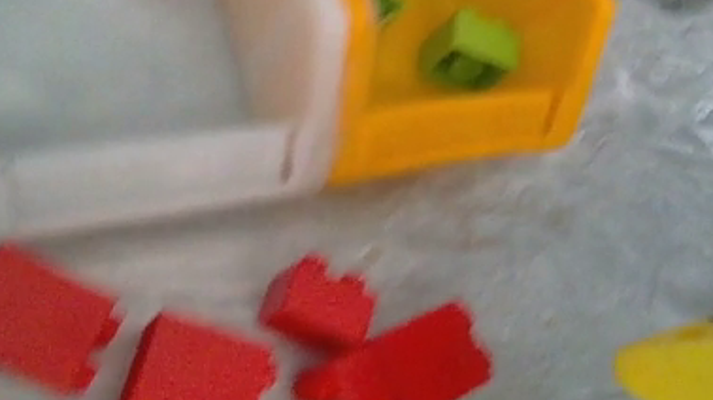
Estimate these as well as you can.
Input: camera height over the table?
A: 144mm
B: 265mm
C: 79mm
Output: B
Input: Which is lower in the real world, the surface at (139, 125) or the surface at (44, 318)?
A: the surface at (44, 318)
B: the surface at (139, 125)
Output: B
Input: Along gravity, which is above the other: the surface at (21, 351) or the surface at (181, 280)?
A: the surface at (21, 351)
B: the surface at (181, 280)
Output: A
